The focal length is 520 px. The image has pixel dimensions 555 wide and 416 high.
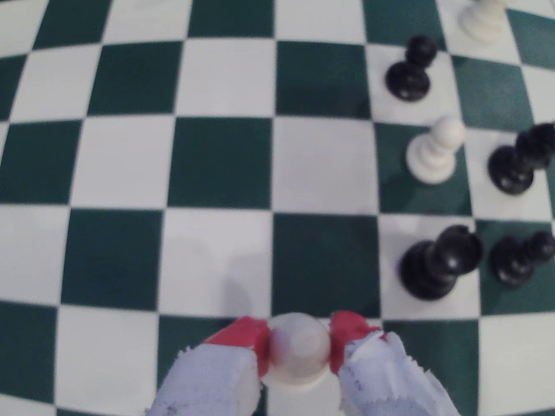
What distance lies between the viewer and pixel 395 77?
0.19 metres

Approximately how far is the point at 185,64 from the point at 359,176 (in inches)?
3.15

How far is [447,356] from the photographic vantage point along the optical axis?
15.9 cm

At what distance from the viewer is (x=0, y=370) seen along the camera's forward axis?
0.499 feet

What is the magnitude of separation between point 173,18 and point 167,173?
0.237 feet

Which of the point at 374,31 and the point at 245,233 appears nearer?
the point at 245,233

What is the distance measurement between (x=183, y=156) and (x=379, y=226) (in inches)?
2.83

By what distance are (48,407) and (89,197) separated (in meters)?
0.08

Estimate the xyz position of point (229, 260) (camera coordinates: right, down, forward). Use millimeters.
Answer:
(-16, 17, 168)

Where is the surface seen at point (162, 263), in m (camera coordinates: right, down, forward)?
(-0.038, 0.018, 0.167)

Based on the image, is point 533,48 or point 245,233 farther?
point 533,48

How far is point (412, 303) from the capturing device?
0.17 metres

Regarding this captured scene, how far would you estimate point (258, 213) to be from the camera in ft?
0.57

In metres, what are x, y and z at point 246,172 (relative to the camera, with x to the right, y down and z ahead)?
(-0.011, -0.012, 0.179)

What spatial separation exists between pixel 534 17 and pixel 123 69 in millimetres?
193

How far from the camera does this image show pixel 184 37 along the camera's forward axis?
7.79 inches

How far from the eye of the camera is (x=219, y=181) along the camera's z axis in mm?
177

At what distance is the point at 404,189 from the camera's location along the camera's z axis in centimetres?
17.8

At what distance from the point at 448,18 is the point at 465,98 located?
43 mm

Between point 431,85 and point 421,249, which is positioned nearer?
point 421,249

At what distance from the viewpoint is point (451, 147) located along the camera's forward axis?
15.8 cm
